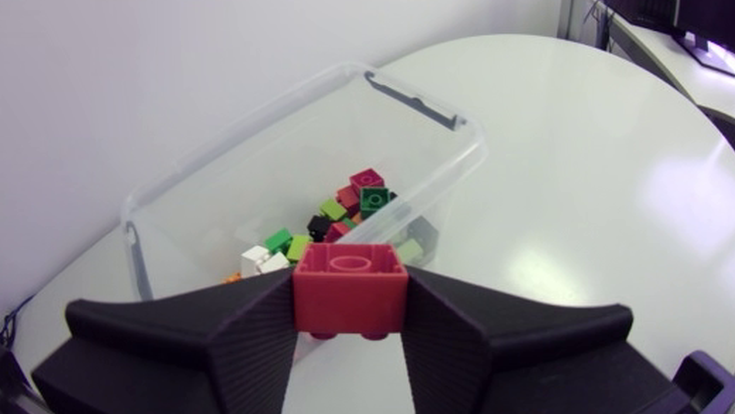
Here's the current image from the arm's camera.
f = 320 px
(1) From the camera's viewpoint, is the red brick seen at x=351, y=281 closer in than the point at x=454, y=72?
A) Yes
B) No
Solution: A)
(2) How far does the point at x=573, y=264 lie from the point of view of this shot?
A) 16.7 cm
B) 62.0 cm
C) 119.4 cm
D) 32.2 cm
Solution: D)
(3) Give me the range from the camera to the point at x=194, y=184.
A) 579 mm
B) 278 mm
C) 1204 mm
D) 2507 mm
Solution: B)
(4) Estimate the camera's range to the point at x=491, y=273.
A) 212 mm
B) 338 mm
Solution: B)
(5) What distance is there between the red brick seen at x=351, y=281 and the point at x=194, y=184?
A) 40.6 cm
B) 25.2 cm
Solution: B)
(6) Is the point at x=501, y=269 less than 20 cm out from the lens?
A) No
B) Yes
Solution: A)
